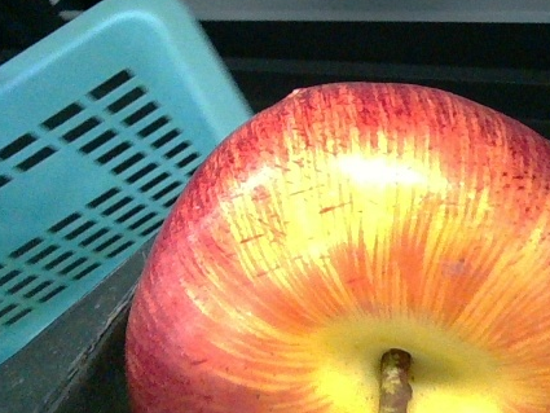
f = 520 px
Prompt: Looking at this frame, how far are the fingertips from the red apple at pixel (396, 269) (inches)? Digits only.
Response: 1.7

